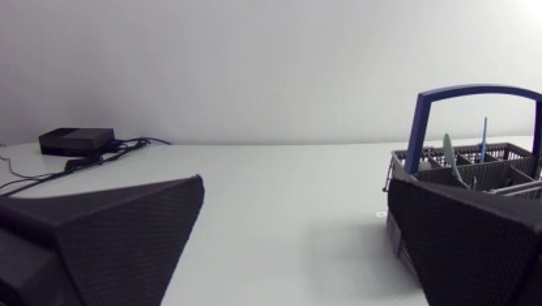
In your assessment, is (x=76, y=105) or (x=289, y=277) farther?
(x=76, y=105)

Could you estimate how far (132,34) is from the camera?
742 millimetres

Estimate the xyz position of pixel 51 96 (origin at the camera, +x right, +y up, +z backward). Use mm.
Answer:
(-782, 164, -824)

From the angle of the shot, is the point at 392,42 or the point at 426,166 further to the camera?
the point at 392,42

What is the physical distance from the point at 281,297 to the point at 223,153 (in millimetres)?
496

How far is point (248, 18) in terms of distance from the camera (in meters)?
0.713

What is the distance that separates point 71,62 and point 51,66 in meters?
0.105

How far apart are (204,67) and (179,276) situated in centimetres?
58.3

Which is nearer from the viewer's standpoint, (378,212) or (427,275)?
(427,275)

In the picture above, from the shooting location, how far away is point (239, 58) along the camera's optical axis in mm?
751

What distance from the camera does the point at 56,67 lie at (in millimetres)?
788

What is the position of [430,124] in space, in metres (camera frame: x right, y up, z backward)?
(0.468, 0.072, -0.781)

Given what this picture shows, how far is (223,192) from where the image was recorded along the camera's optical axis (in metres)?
0.546

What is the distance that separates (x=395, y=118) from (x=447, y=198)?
785 millimetres

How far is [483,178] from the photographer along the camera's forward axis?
0.300 m

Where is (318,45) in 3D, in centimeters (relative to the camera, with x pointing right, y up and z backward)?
(12.1, 27.9, -72.7)

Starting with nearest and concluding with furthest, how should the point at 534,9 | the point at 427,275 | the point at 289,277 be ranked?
1. the point at 427,275
2. the point at 289,277
3. the point at 534,9

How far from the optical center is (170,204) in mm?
83

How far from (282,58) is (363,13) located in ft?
0.819

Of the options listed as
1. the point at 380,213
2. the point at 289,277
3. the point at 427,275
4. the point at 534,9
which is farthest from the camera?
the point at 534,9

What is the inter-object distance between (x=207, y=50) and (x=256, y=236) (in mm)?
537

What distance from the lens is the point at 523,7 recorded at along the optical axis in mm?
622

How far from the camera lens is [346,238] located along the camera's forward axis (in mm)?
393
